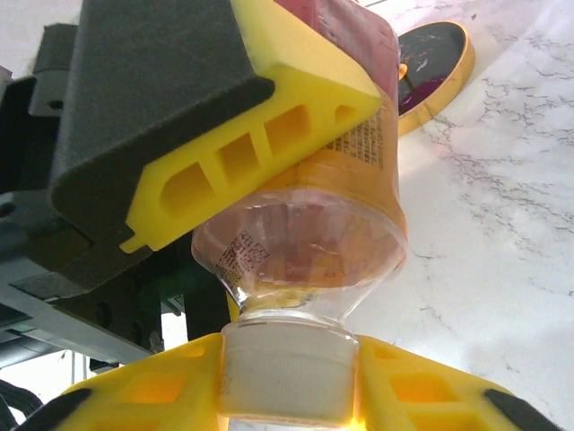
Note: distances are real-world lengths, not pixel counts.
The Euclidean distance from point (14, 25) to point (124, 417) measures twenty-five inches.
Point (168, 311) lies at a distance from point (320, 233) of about three inches.
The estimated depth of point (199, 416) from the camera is three inches.
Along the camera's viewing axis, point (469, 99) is twelve inches out.
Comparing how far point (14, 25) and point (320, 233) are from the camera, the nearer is point (320, 233).
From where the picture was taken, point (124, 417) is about two inches away.
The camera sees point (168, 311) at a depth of five inches.
